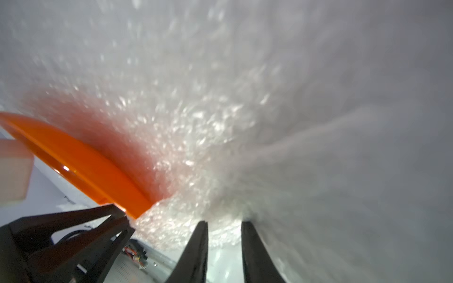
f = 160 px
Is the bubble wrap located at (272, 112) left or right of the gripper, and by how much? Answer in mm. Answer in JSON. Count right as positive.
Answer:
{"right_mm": 16}
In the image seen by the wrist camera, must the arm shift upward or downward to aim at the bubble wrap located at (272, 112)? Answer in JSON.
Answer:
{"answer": "up"}
